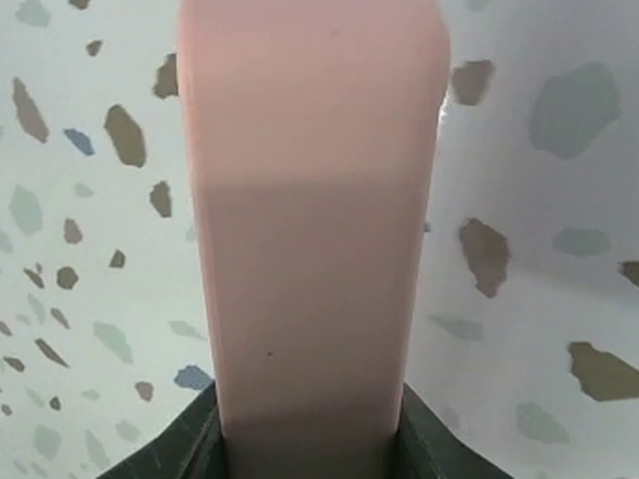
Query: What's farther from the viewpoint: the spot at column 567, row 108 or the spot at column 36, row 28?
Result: The spot at column 36, row 28.
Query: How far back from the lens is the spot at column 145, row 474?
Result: 0.092 m.
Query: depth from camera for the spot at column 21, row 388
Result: 0.324 m.
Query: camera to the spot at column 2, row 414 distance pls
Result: 0.346 m.
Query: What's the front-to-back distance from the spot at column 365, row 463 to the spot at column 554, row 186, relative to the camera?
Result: 0.052 m.
